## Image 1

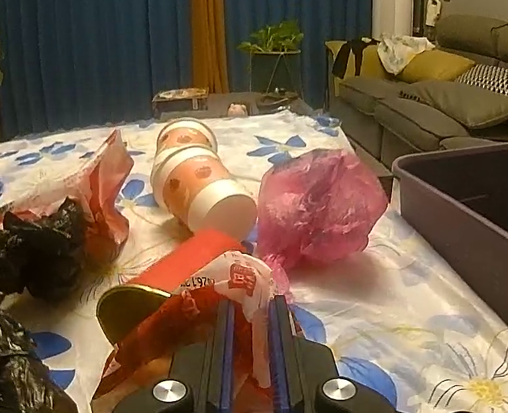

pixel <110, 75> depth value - 312.7 cm
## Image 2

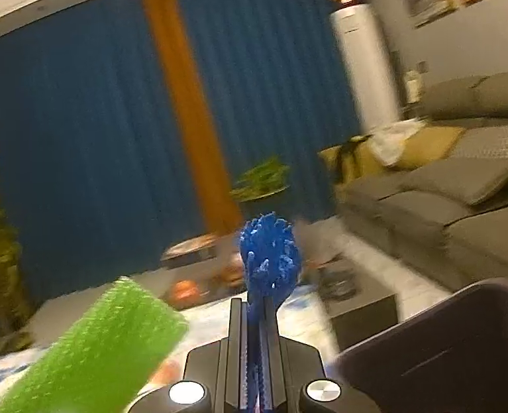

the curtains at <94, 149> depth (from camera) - 326.7 cm
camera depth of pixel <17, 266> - 236.5 cm
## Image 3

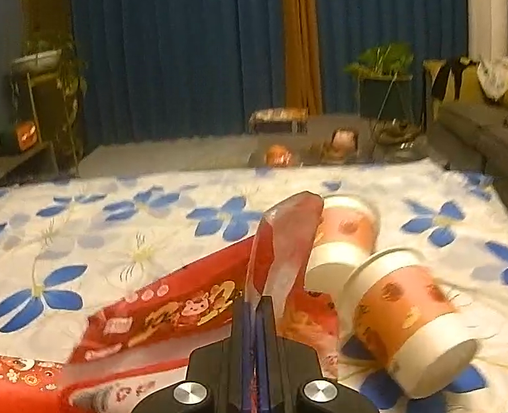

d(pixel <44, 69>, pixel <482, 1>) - 314.9 cm
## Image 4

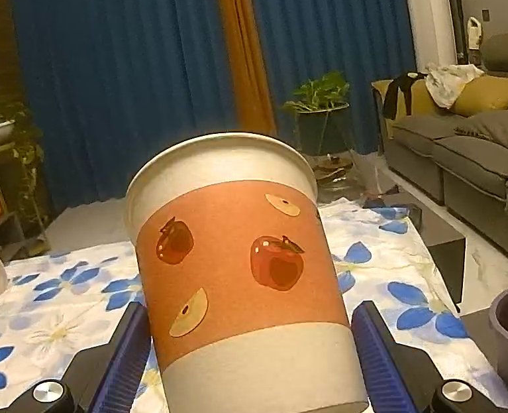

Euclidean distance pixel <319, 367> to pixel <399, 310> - 30.0 cm
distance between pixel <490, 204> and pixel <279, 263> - 168.4 cm
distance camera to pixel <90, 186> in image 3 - 61.2 cm
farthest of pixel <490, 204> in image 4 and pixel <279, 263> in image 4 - pixel <490, 204> in image 4
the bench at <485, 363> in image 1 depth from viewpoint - 21.0 cm
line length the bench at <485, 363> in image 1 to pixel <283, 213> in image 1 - 18.0 cm
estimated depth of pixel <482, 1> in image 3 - 255.7 cm
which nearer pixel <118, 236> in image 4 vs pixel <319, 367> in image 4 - pixel <319, 367> in image 4
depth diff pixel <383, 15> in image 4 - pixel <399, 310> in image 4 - 267.2 cm
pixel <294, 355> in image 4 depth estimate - 8.8 cm
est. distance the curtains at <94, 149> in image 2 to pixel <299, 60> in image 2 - 191.8 cm
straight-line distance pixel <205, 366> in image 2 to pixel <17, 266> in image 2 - 277.1 cm
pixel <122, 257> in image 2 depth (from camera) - 340.9 cm
